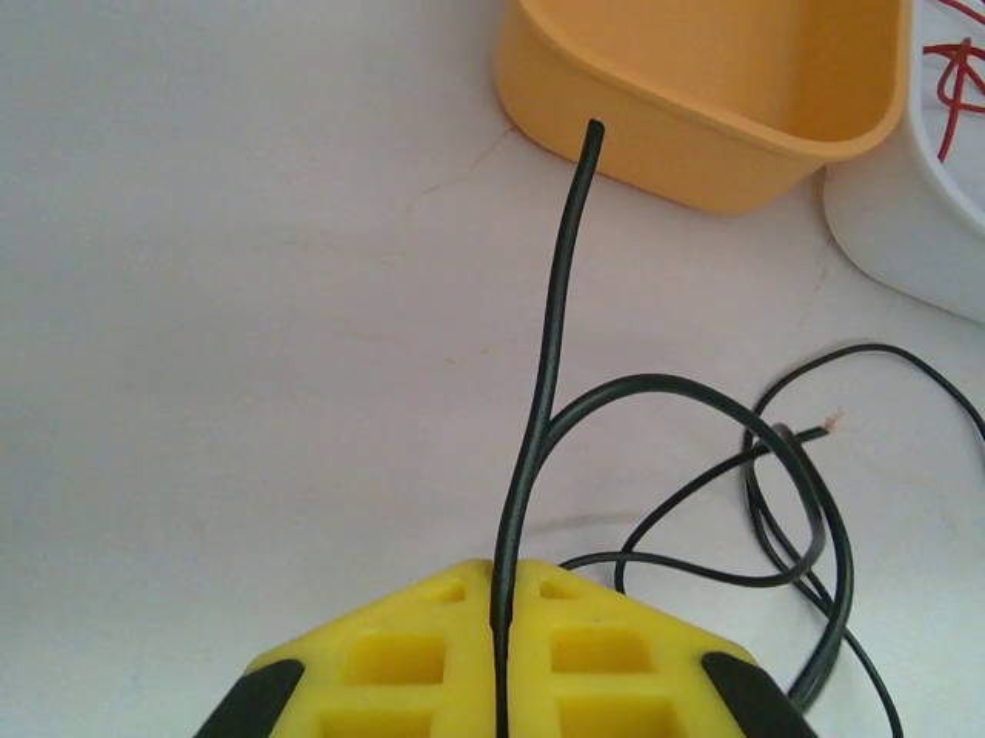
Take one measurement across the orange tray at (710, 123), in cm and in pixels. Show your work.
Actual span ≈ 15.2 cm
Edges: (502, 106), (901, 106)
Span in pixels = 901 - 502 = 399 px
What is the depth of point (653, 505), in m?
0.226
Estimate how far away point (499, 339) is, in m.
0.233
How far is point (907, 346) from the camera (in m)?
0.276
